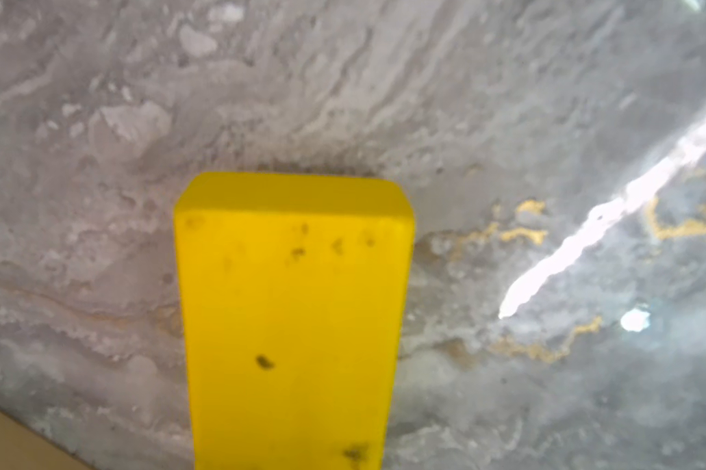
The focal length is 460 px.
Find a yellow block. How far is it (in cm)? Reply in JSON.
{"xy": [292, 248], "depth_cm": 5.6}
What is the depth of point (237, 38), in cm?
6.6
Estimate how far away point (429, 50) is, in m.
0.062
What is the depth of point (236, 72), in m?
0.067
